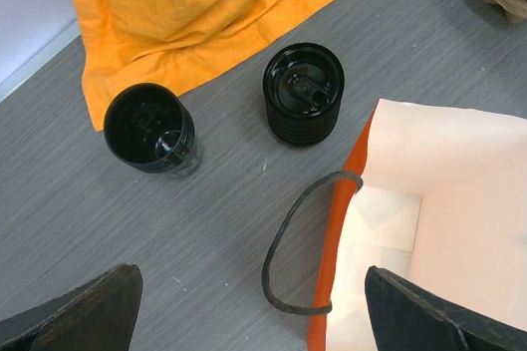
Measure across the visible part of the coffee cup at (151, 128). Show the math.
Real size ≈ 9.5 cm
Edges: (104, 125), (194, 131)
Size in the image = sqrt((194 - 104)^2 + (131 - 125)^2) = 90 px
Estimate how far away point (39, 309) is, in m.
0.098
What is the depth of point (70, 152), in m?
0.549
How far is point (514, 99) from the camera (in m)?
0.494
